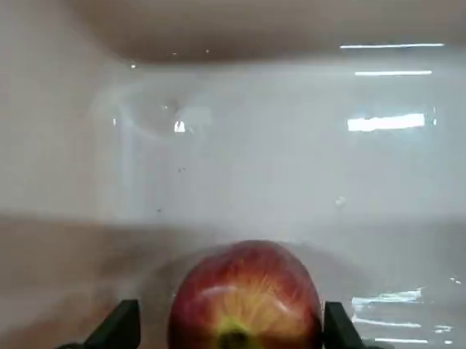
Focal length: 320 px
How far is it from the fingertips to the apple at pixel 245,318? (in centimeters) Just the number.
2.6

